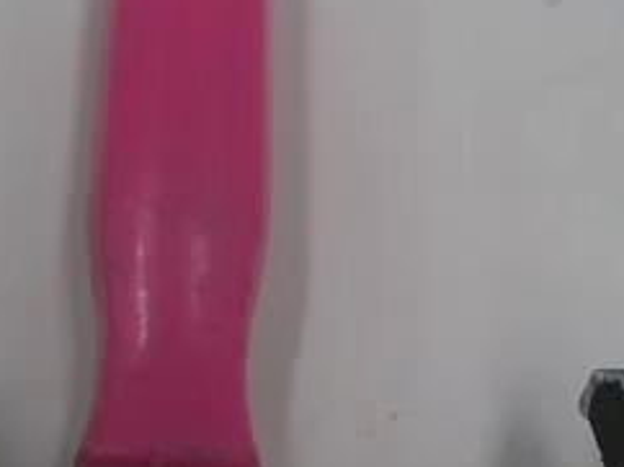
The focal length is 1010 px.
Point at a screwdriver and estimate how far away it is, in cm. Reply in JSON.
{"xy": [176, 166], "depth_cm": 11.2}
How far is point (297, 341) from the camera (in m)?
0.122
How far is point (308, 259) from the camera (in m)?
0.128
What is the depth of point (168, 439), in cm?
10.1
